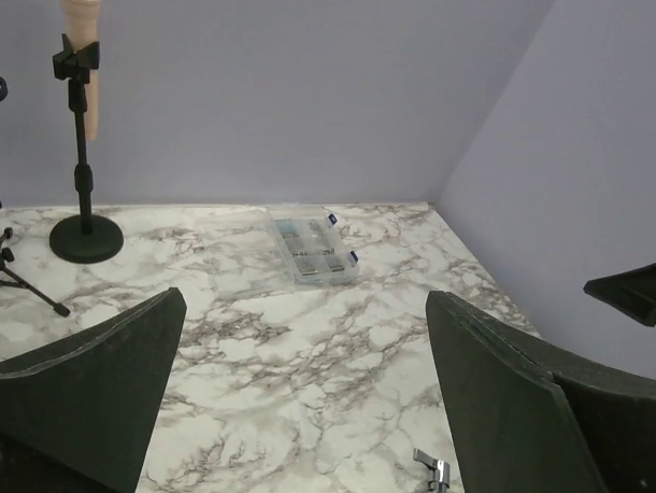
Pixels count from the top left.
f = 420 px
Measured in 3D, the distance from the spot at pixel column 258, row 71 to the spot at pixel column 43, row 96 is 33.3 centimeters.
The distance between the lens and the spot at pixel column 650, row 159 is 75.8 centimeters.
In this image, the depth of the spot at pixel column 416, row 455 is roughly 58.5 centimeters.
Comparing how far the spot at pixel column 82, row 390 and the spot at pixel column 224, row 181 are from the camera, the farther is the spot at pixel column 224, row 181.
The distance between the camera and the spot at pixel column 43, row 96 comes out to 62.3 centimeters.
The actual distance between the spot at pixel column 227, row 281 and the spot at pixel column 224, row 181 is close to 23.2 centimeters.
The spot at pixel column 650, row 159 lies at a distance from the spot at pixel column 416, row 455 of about 66.5 centimeters.
